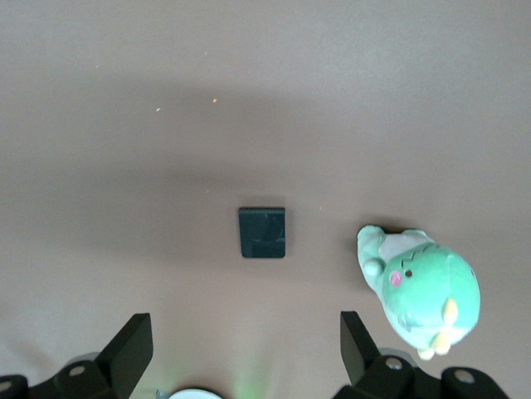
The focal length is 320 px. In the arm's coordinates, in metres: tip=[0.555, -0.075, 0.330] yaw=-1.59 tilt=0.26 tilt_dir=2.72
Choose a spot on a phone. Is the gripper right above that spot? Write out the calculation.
Phone: at (261, 232)
Going straight down, the gripper lands at: (280, 164)
Error right in the picture ≈ -0.027 m
Error up in the picture ≈ -0.104 m
Picture right, in the arm's axes = (cos(yaw), sin(yaw)) = (cos(-1.59), sin(-1.59)) = (-0.019, -1.000)
Picture up, in the arm's axes = (-sin(yaw), cos(yaw)) = (1.000, -0.019)
Move = error right · picture right + error up · picture up = -0.027 · (-0.019, -1.000) + (-0.104) · (1.000, -0.019) = (-0.103, 0.029) m
New position = tip + move = (0.555, -0.075) + (-0.103, 0.029) = (0.452, -0.046) m
Distance to move = √((-0.103)² + 0.029²) = 0.107 m
Lined up (within 0.02 m)? 0.107 ≥ 0.02, so no
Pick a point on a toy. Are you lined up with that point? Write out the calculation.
Toy: at (427, 291)
Going straight down, the gripper lands at: (280, 164)
Error right in the picture ≈ 0.163 m
Error up in the picture ≈ -0.093 m
Picture right, in the arm's axes = (cos(yaw), sin(yaw)) = (cos(-1.59), sin(-1.59)) = (-0.019, -1.000)
Picture up, in the arm's axes = (-sin(yaw), cos(yaw)) = (1.000, -0.019)
Move = error right · picture right + error up · picture up = 0.163 · (-0.019, -1.000) + (-0.093) · (1.000, -0.019) = (-0.096, -0.161) m
New position = tip + move = (0.555, -0.075) + (-0.096, -0.161) = (0.459, -0.236) m
Distance to move = √((-0.096)² + (-0.161)²) = 0.187 m
Lined up (within 0.02 m)? 0.187 ≥ 0.02, so no
